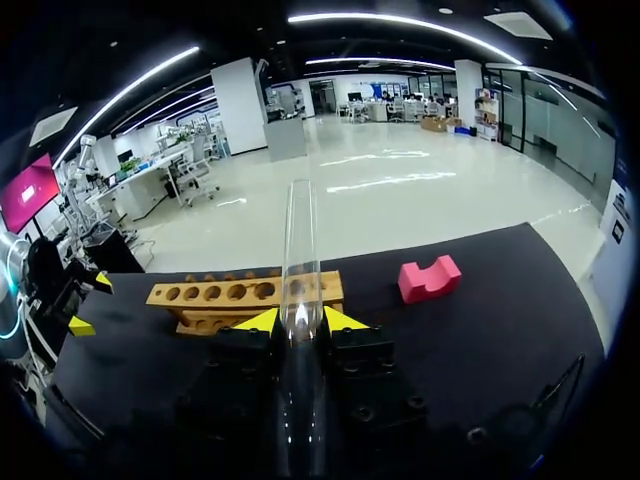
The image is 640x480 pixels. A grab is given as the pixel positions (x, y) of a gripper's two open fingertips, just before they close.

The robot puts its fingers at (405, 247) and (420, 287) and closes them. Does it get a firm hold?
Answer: No

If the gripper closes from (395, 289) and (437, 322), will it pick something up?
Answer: No

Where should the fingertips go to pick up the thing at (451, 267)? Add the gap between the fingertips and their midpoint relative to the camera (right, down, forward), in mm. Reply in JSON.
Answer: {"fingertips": [[422, 262], [435, 308]], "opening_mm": 86, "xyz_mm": [170, 72, 254]}

